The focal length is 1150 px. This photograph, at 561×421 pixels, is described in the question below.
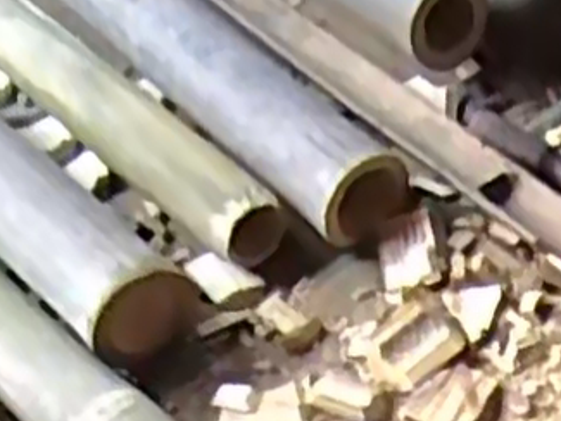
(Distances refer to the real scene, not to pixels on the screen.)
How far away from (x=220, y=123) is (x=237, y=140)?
0.082ft

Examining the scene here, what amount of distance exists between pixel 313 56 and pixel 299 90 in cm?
10.7

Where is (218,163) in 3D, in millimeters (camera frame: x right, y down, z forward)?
(-42, -33, 817)

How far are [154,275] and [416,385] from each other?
0.179 m

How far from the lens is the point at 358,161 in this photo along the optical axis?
73.4cm

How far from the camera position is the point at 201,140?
85.0 cm

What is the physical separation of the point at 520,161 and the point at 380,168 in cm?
9.5

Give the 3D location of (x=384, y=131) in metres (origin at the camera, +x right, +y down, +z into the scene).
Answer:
(0.076, -0.057, 0.840)

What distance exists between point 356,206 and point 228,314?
0.110 m

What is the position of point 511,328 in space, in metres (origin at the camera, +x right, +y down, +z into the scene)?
(0.143, 0.073, 0.701)

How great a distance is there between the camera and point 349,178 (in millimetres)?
739

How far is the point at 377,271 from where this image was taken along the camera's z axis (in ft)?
2.505

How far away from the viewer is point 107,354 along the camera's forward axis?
0.748 m

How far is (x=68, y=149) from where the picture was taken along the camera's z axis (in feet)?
3.117

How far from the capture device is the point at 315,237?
2.629ft

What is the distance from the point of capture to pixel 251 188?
2.581 feet

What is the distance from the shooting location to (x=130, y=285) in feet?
2.390

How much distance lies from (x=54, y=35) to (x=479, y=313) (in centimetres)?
46.9
